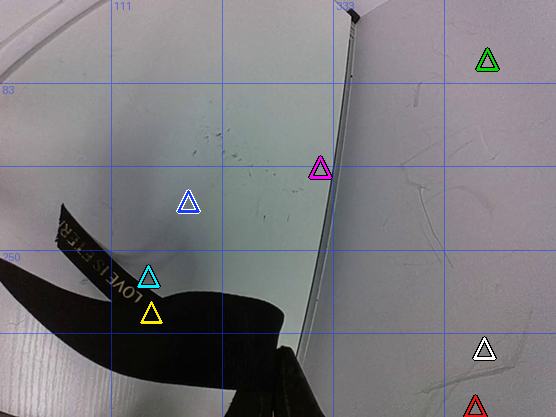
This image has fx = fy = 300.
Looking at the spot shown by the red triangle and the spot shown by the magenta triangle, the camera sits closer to the spot shown by the red triangle.
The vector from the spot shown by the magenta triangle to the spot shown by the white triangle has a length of 10.6 in.
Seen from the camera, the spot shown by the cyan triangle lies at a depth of 8.9 in.
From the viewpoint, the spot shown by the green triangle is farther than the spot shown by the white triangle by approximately 3.3 in.
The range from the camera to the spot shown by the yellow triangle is 8.4 in.
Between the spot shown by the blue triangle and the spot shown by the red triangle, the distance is 12.0 in.
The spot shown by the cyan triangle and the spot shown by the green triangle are 17.3 in apart.
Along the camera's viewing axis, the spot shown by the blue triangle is 10.1 in out.
